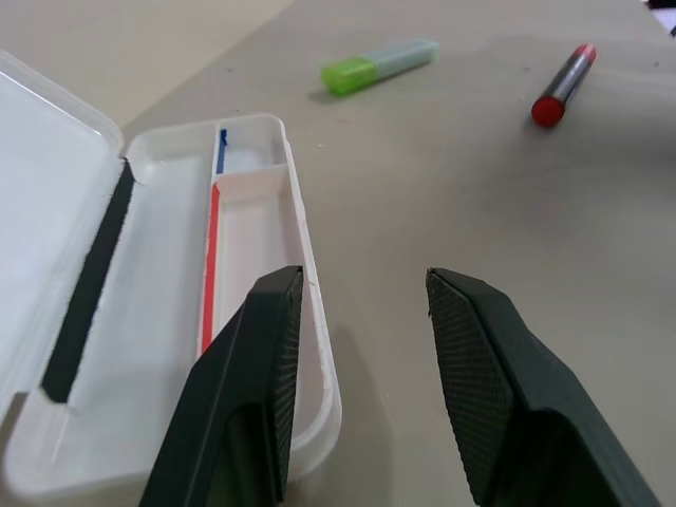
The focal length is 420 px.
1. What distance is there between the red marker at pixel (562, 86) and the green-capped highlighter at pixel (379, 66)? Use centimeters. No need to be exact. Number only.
12
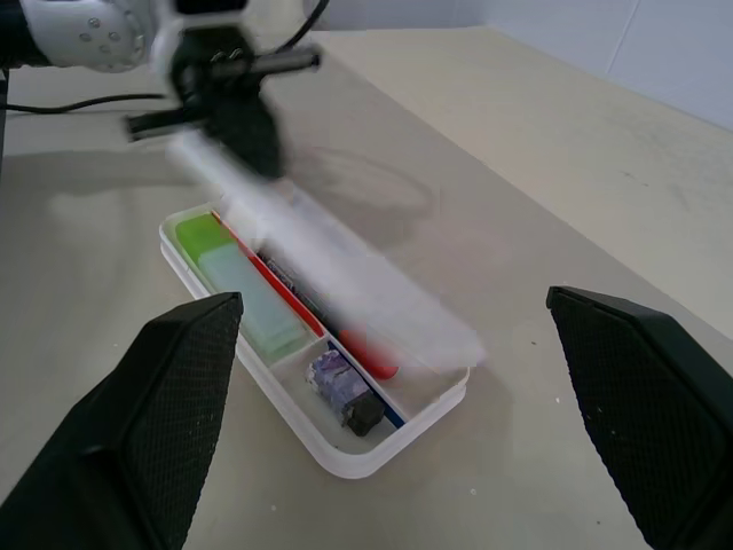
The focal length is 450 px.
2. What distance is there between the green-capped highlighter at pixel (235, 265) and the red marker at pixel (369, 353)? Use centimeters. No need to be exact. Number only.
9
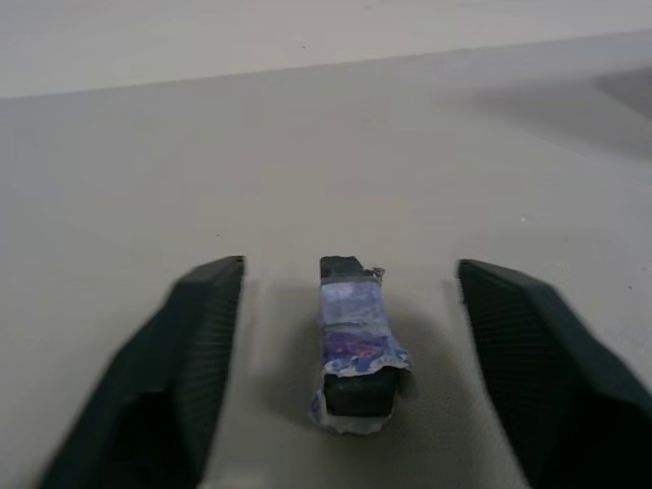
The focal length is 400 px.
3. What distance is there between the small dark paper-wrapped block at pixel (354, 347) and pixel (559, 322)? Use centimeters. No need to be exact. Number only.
4
